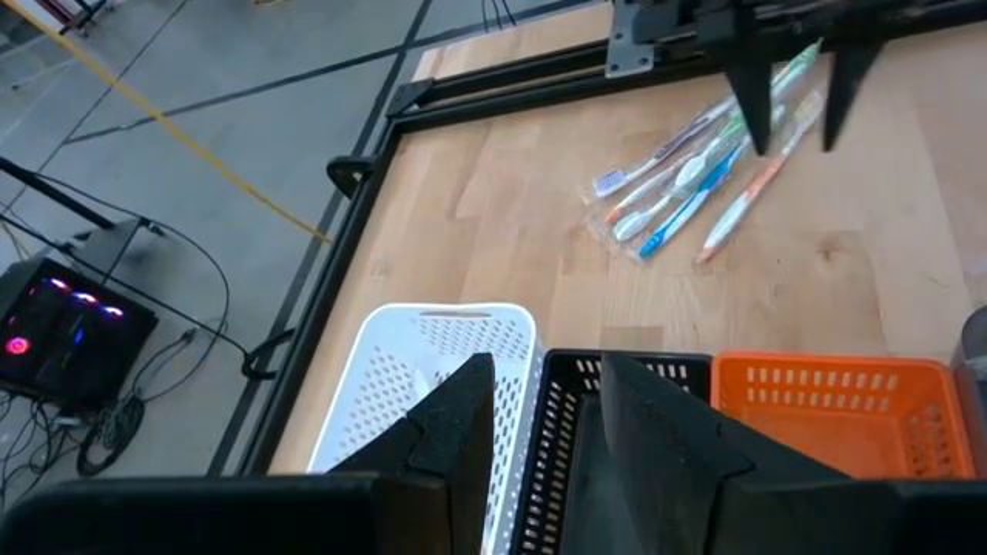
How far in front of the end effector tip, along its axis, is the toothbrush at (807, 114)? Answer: 35.6 centimeters.
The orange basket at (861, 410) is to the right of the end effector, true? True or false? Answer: True.
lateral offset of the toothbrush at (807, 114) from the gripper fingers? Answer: Right 25.6 centimeters.
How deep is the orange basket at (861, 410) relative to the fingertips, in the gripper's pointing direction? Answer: 15.8 centimeters.
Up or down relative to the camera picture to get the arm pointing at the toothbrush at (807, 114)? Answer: Up.
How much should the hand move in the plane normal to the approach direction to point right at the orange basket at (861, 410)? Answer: Right 20.9 centimeters, down 11.9 centimeters.
